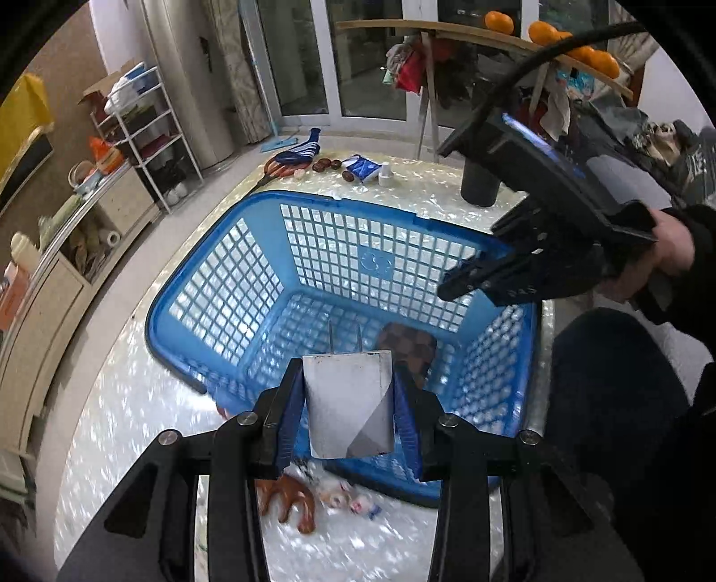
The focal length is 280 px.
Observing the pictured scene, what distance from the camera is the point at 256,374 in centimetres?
28.2

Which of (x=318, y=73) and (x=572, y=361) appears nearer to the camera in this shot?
(x=572, y=361)

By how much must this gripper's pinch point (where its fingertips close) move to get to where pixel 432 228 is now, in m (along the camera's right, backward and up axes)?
(0.062, -0.072, 0.088)

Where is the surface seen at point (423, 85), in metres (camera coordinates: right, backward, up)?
(0.214, -0.631, 0.641)

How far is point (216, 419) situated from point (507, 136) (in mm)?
348

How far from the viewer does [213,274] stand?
0.229 meters

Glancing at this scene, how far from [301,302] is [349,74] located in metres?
1.738

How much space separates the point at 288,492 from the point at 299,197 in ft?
0.894

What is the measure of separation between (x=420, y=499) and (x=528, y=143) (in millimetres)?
173

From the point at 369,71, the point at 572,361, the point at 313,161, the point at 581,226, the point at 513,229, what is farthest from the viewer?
the point at 369,71

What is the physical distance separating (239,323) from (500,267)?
0.250 meters

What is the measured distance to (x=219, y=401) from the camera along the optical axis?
0.459 feet

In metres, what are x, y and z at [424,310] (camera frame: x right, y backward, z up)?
(0.074, -0.281, -0.013)

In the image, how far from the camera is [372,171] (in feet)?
1.465

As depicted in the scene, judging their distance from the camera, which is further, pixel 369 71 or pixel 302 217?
pixel 369 71

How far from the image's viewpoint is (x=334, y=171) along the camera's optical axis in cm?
49.9

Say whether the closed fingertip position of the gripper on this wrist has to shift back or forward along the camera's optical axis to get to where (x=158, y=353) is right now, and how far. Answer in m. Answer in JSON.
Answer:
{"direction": "forward", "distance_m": 0.027}

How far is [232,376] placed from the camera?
258mm

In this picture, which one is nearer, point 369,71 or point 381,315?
point 381,315

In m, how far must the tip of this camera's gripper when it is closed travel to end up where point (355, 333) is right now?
0.172

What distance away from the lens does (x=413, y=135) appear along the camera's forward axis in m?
1.502

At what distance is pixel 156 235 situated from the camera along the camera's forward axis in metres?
1.227

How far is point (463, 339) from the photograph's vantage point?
0.273 meters

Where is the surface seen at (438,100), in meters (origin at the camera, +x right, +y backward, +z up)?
(0.288, -0.720, 0.660)

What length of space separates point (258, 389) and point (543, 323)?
34.7 cm

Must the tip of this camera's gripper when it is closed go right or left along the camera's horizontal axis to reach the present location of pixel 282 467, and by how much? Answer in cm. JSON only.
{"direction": "left", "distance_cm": 2.0}

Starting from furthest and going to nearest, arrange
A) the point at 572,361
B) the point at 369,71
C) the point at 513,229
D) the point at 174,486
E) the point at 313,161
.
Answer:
the point at 369,71
the point at 313,161
the point at 572,361
the point at 513,229
the point at 174,486
